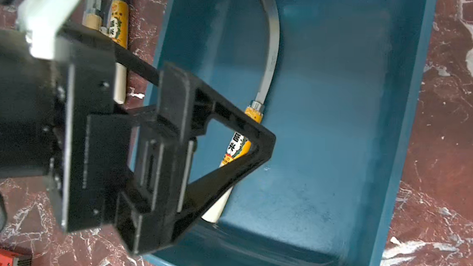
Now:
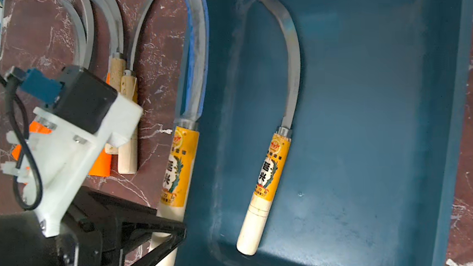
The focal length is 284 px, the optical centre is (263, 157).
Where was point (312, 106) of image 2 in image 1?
[286, 86]
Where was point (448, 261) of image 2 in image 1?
[392, 239]
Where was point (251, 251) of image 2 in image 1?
[214, 219]
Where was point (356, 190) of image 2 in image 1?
[318, 168]
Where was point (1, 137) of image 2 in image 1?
out of view
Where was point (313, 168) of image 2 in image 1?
[280, 145]
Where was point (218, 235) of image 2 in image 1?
hidden
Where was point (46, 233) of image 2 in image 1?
moved
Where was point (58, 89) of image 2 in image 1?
moved
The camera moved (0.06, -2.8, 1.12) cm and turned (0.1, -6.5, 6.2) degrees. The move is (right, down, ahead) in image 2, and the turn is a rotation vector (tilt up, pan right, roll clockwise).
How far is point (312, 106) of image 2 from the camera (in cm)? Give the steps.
In image 1: (286, 86)
Lens distortion: small, but non-square pixels can throw off triangulation
Estimated depth ≈ 31.3 cm
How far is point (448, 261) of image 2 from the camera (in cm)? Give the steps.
In image 1: (392, 239)
Lens distortion: small, but non-square pixels can throw off triangulation
Estimated depth ≈ 26.4 cm
